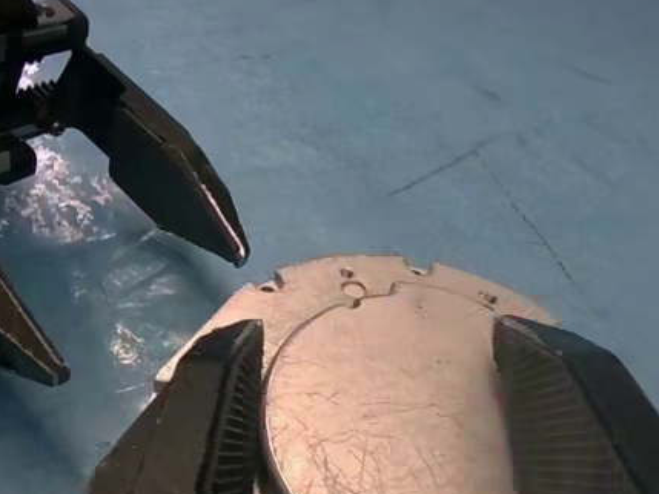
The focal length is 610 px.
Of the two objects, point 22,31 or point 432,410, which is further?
point 22,31

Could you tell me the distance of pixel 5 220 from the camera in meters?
0.20

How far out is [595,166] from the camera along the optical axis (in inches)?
9.91

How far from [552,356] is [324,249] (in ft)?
0.39

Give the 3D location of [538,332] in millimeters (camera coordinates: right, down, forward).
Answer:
(34, 14, 100)

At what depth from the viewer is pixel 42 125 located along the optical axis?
177 millimetres

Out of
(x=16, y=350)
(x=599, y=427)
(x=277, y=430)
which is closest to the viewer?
(x=599, y=427)

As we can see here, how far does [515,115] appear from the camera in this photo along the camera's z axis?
11.01 inches

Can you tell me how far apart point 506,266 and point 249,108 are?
0.13m

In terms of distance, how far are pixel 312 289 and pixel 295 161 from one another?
124mm

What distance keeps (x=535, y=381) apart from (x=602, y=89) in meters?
0.26

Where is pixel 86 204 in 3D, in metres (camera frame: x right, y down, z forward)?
(-0.084, -0.015, 0.207)

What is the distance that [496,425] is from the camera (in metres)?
0.10

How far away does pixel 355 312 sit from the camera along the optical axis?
11.6cm

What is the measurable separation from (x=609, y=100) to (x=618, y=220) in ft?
0.33

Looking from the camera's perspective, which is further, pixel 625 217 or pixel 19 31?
pixel 625 217

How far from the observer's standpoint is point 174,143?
16.1 centimetres

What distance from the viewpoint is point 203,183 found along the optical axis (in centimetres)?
15.9

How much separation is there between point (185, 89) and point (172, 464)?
23.7cm

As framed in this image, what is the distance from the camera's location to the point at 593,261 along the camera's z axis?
0.21 meters

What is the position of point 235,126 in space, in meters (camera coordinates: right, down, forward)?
(-0.039, -0.050, 0.256)

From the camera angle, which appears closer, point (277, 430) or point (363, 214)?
point (277, 430)

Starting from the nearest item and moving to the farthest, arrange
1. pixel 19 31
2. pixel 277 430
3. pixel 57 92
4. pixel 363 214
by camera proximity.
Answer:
pixel 277 430 < pixel 19 31 < pixel 57 92 < pixel 363 214
